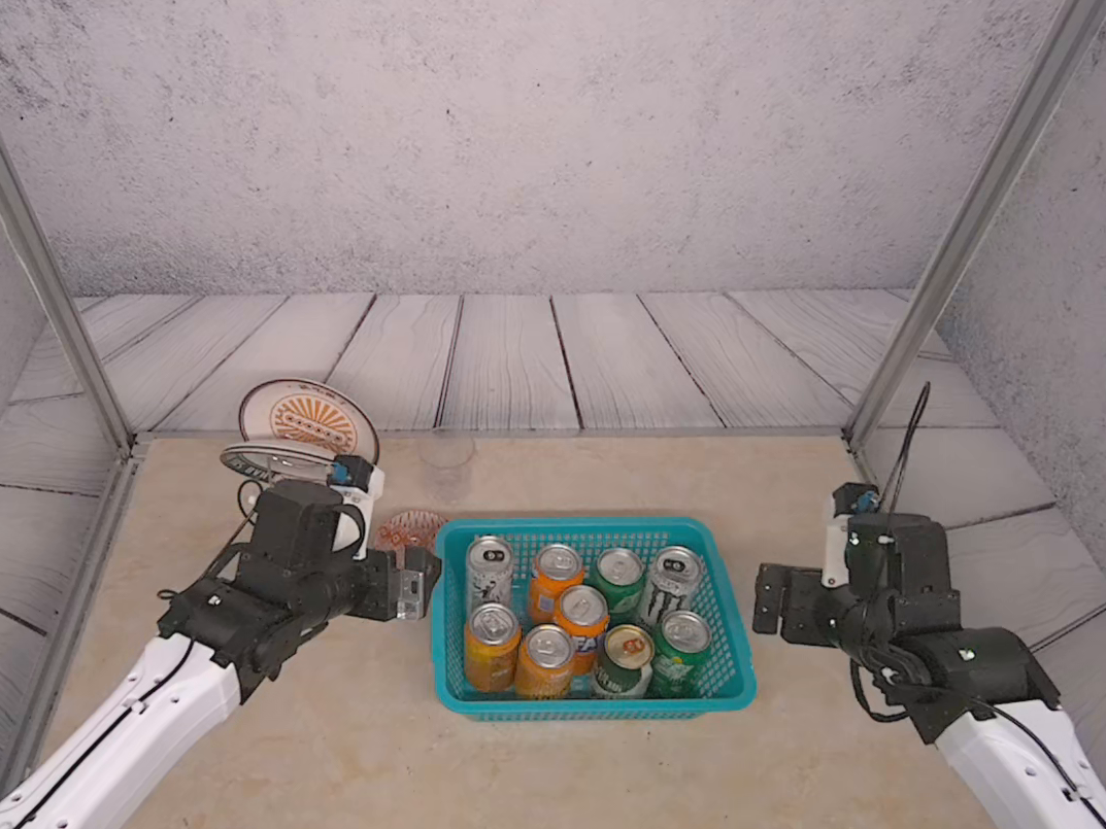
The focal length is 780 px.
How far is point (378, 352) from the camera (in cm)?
114.6
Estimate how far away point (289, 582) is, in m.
0.588
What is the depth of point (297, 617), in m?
0.585
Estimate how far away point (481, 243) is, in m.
1.021
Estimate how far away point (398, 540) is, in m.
1.072
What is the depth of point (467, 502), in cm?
115.7
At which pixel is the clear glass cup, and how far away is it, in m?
(450, 455), 1.126 m
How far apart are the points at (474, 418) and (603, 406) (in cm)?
20.5
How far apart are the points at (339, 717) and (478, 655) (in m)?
0.196
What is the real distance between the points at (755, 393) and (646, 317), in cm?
24.7
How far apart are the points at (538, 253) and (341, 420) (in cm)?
34.3
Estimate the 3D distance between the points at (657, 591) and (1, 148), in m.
0.924
